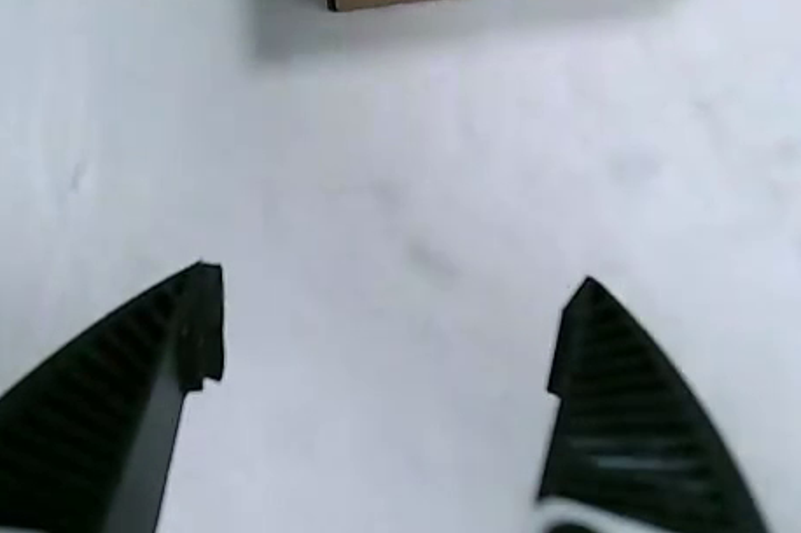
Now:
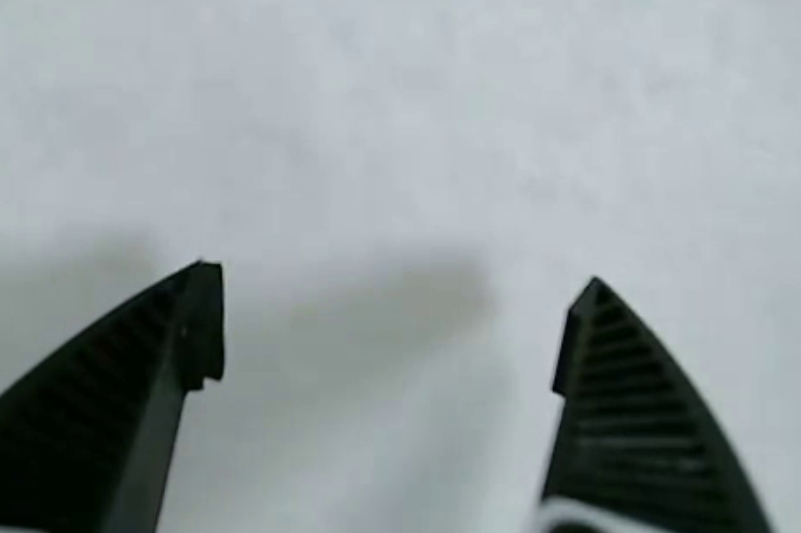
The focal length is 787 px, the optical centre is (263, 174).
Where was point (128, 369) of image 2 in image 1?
on the gripper
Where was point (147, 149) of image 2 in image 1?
[328, 462]
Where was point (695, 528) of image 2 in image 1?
on the gripper
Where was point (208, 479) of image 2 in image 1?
out of view
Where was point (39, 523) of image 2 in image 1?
on the gripper
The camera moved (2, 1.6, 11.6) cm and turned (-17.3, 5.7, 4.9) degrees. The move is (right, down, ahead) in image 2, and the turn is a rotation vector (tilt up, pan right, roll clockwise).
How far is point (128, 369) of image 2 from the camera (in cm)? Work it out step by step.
Match in image 1: it moves with the camera, so can't triangulate
Estimated depth: about 10.5 cm
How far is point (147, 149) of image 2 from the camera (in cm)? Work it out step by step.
Match in image 1: (328, 462)
Lens distortion: small
Without the rotation = (328, 462) rotated by (17.3, -5.7, -4.9) degrees = (261, 209)
Parallax in x = 261 - 147 = 114 px
Pixels from centre = 261 - 263 = -2 px
Depth = (focal length * move right - pixels from centre * move ahead) / parallax = (787 * 2 - (-2) * 11.6) / 114 = (1574 - (-23.2)) / 114 = 1597.2 / 114 = 14.0 cm
